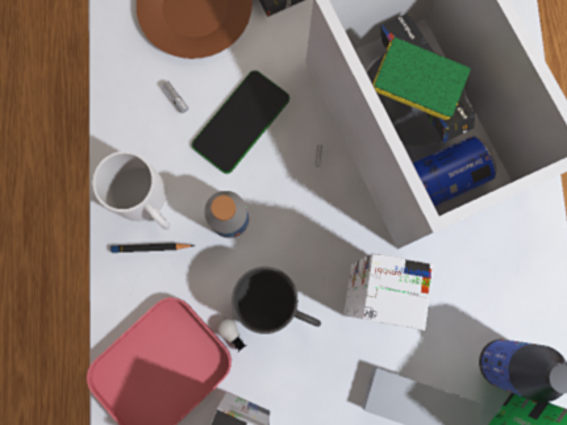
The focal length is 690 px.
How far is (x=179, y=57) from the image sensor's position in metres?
0.977

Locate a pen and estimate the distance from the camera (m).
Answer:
(149, 248), 0.943 m

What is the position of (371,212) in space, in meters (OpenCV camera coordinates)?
(0.123, -0.001, 0.964)

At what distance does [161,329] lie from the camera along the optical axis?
936 mm

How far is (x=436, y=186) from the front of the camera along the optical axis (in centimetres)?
90.1

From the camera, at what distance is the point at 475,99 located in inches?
37.76

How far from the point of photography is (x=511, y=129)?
2.939ft

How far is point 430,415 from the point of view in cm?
89.8

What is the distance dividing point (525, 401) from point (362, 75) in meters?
0.454

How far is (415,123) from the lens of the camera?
0.975 meters

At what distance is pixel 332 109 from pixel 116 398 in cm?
49.0

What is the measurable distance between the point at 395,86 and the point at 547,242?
0.333 metres

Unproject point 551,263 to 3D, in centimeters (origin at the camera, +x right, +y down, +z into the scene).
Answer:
(36.8, 6.9, 95.7)

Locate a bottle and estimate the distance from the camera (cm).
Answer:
(226, 213), 84.3 cm

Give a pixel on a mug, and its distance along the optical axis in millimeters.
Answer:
[267,301], 942 millimeters

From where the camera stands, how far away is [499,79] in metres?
0.862
